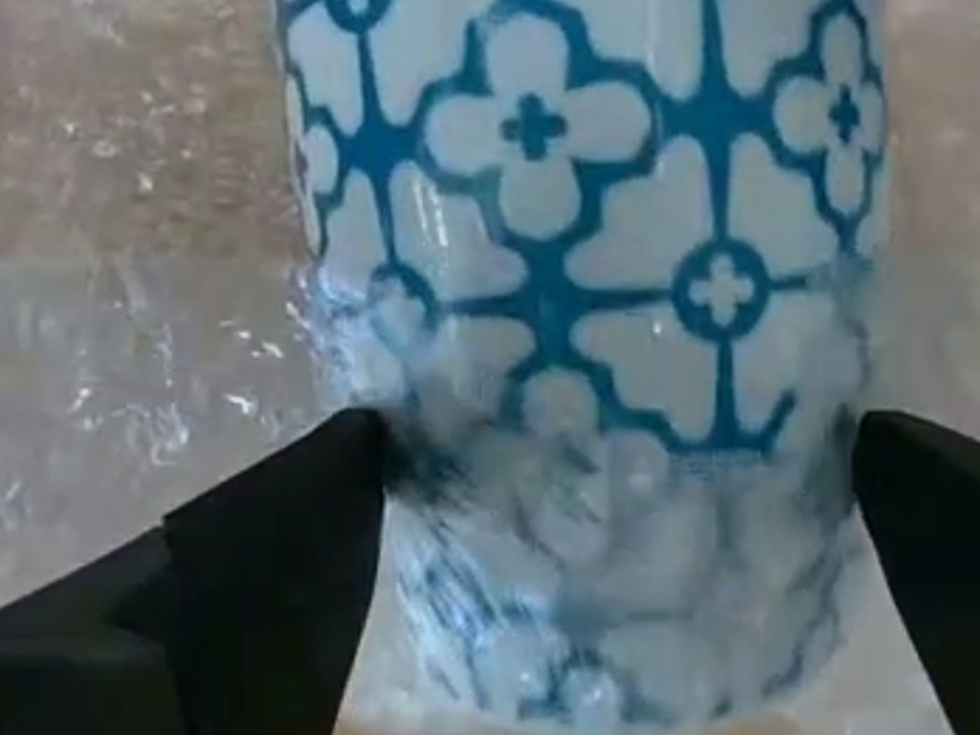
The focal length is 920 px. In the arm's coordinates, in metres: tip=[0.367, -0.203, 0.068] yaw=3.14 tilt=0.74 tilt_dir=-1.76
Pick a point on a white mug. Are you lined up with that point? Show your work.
White mug: pixel (581, 139)
Where the gripper would land, going straight down: (627, 446)
Gap right in the image: about -0.011 m
Gap up in the image: about 0.025 m
Image right, in the arm's axes = (cos(yaw), sin(yaw)) = (cos(3.14), sin(3.14)) = (-1.000, 0.002)
Image up, in the arm's axes = (-sin(yaw), cos(yaw)) = (-0.002, -1.000)
Move = gap right * image right + gap up * image up = -0.011 * (-1.000, 0.002) + 0.025 * (-0.002, -1.000) = (0.011, -0.025) m
New position = tip + move = (0.367, -0.203) + (0.011, -0.025) = (0.378, -0.228) m
Length of the move = sqrt(0.011^2 + (-0.025)^2) = 0.027 m
Lined up (within 0.02 m)? 0.027 >= 0.02, so no
